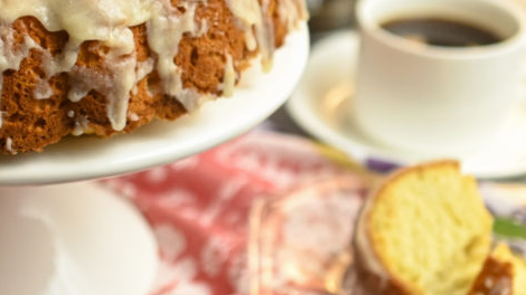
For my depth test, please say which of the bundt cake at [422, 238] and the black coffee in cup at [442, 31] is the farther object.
Of the bundt cake at [422, 238] and the black coffee in cup at [442, 31], the more distant from the viewpoint is the black coffee in cup.

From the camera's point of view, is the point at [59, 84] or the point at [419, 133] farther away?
As for the point at [419, 133] and the point at [59, 84], the farther away is the point at [419, 133].

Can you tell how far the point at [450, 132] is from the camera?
Along the camera's viewing axis, the point at [450, 132] is 88.5 centimetres out.

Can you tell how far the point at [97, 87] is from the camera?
Relative to the camera, the point at [97, 87] sits at a depth of 66.2 centimetres.

